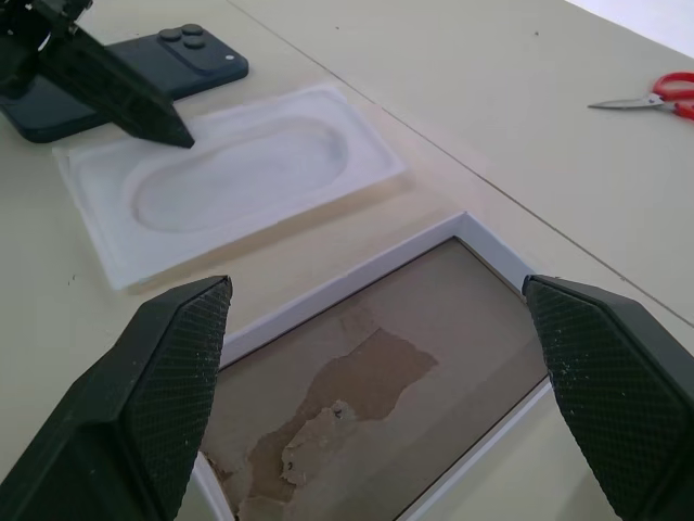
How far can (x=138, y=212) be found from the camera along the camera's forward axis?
9.51 inches

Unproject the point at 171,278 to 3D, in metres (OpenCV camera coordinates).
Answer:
(-0.087, 0.009, 0.221)

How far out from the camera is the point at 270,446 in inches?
6.74

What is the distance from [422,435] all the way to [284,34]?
385 mm

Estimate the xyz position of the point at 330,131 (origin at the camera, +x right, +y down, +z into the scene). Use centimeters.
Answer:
(-0.8, -9.4, 31.5)

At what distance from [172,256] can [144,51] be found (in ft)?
0.666

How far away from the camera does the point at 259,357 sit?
19.4 cm

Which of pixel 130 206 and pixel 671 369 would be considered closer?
pixel 671 369

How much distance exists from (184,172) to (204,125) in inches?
1.95

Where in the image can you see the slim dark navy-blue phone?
[145, 63]

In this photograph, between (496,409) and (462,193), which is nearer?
(496,409)

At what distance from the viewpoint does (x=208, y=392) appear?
0.084 meters

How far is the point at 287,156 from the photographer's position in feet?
0.959

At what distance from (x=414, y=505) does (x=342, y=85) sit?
31.5 cm

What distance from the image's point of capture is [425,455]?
0.178 m

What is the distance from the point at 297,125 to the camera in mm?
315

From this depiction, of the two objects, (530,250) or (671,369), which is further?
(530,250)

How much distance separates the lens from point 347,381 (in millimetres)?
193
